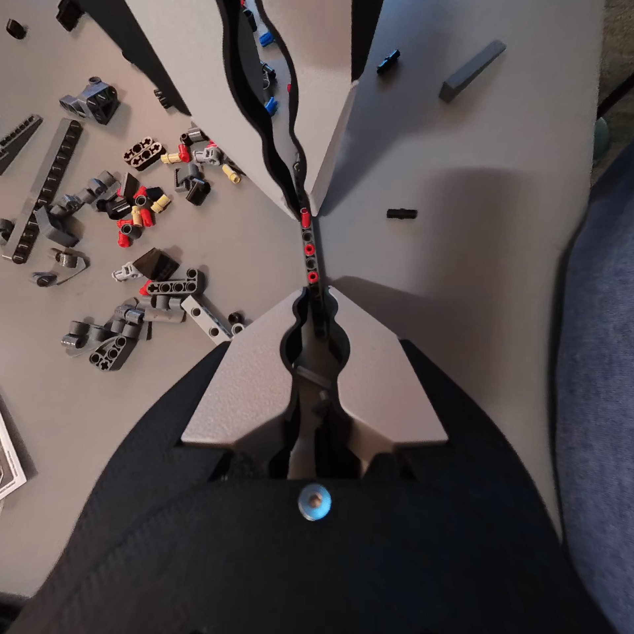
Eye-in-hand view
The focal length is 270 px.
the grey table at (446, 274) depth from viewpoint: 5.8 inches
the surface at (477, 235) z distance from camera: 5.9 inches
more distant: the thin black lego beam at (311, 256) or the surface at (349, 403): The thin black lego beam at (311, 256)
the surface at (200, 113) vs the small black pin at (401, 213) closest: The surface at (200, 113)
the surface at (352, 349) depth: 3.6 inches
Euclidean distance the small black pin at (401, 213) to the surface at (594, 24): 6.4 inches
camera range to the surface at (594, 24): 6.2 inches
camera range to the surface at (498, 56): 6.3 inches
